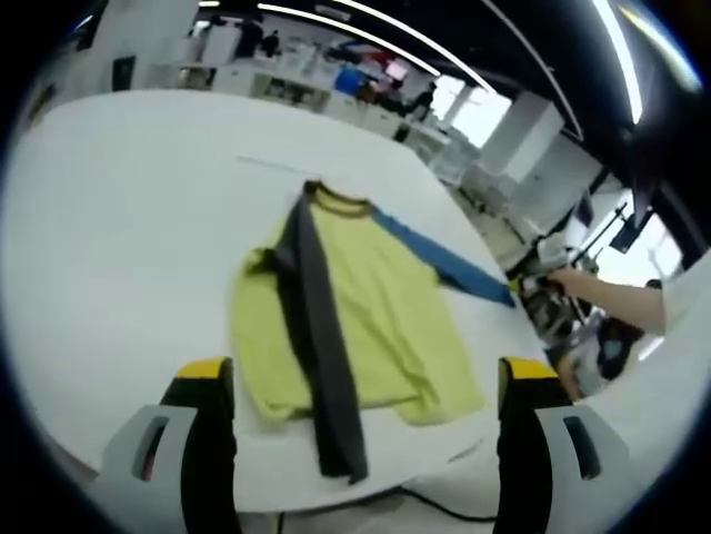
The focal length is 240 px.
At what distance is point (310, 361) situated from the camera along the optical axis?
0.215 meters

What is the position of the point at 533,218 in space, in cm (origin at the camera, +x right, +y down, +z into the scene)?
(332.9, -84.0, 373.8)

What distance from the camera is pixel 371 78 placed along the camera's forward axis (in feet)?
15.226

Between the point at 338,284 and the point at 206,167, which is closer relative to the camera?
the point at 338,284

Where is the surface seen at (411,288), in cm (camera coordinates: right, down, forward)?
(7.6, 4.5, 38.1)

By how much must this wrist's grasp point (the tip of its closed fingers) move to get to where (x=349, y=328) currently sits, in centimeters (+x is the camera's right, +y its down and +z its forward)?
(-1.7, 3.2, 15.6)

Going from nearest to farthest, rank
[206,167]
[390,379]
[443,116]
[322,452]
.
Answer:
[322,452] < [390,379] < [206,167] < [443,116]

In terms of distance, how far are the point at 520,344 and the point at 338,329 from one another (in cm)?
44.3

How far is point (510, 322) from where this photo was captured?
473 mm

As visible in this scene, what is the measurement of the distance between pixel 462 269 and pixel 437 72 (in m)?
7.710

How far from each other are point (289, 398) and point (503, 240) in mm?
4118

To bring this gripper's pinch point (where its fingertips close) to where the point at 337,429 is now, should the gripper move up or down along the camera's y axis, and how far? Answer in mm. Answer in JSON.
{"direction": "down", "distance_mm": 101}

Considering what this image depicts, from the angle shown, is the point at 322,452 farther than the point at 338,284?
No

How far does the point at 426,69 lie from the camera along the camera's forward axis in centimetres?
518.6

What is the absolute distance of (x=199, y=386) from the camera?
7.1 cm

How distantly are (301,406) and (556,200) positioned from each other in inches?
196.47

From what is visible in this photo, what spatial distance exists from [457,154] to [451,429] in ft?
7.990

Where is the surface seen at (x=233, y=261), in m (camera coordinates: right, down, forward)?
(-0.168, 0.001, 0.270)

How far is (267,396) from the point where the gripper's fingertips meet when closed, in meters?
0.115

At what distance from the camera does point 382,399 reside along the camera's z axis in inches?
9.01

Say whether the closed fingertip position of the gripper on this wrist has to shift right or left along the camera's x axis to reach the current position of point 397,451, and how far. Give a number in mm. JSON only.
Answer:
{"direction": "right", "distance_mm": 38}

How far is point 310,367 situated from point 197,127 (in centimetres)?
65.5

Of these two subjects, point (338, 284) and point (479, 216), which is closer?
point (338, 284)

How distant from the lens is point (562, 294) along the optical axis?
1.303ft

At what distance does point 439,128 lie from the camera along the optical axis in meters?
3.626

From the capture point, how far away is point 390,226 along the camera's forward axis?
483 millimetres

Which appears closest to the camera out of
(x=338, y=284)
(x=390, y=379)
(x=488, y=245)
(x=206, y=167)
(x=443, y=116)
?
(x=390, y=379)
